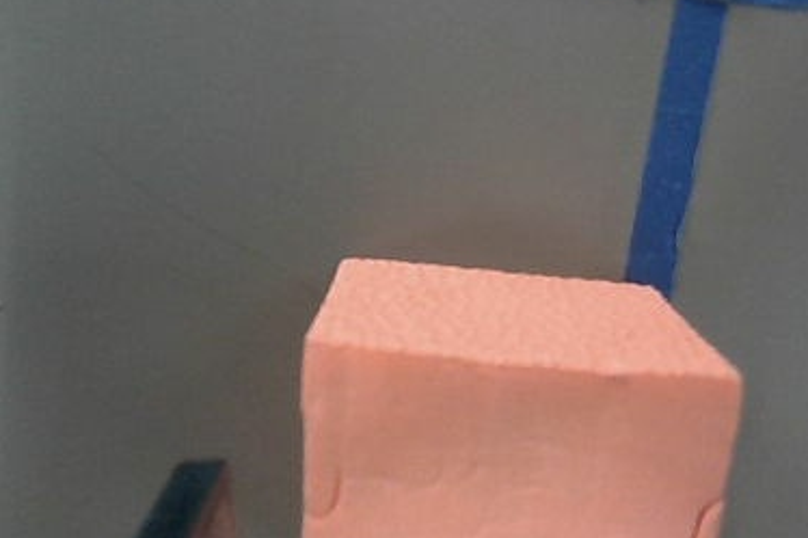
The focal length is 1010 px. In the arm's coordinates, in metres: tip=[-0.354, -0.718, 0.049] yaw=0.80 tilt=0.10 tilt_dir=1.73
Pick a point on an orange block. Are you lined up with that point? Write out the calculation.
Orange block: pixel (508, 530)
Spot straight below the gripper: (533, 488)
Offset right in the picture ~ -0.006 m
Offset up in the picture ~ 0.004 m
Picture right, in the arm's axes = (cos(yaw), sin(yaw)) = (cos(0.80), sin(0.80)) = (0.697, 0.717)
Picture up, in the arm's axes = (-sin(yaw), cos(yaw)) = (-0.717, 0.697)
Move = offset right * picture right + offset up * picture up = -0.006 * (0.697, 0.717) + 0.004 * (-0.717, 0.697) = (-0.007, -0.002) m
New position = tip + move = (-0.354, -0.718) + (-0.007, -0.002) = (-0.361, -0.720) m
Distance to move = sqrt((-0.007)**2 + (-0.002)**2) = 0.007 m
Lined up (within 0.02 m)? 0.007 < 0.02, so yes
